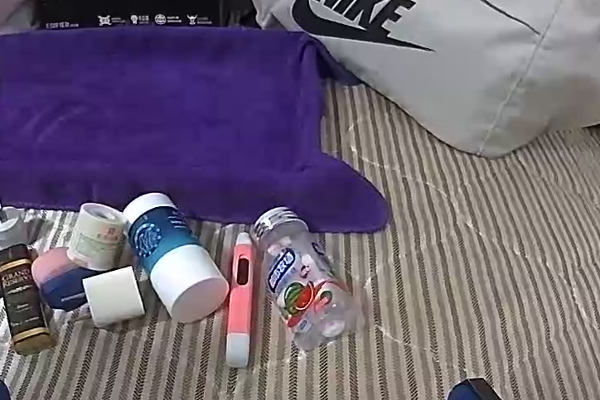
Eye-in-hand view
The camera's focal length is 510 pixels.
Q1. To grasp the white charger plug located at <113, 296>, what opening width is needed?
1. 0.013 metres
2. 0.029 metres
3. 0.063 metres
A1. 2.

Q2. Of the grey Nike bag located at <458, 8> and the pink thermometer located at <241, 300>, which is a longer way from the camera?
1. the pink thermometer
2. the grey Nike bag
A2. 2.

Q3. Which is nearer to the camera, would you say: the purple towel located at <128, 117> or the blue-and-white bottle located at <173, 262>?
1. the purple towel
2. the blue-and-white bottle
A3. 2.

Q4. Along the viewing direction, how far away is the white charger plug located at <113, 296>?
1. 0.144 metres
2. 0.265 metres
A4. 2.

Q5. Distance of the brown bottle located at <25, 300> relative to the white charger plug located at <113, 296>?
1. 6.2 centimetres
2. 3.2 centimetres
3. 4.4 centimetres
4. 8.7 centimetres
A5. 1.

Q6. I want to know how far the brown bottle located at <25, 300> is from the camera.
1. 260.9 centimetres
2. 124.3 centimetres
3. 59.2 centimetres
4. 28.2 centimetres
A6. 4.

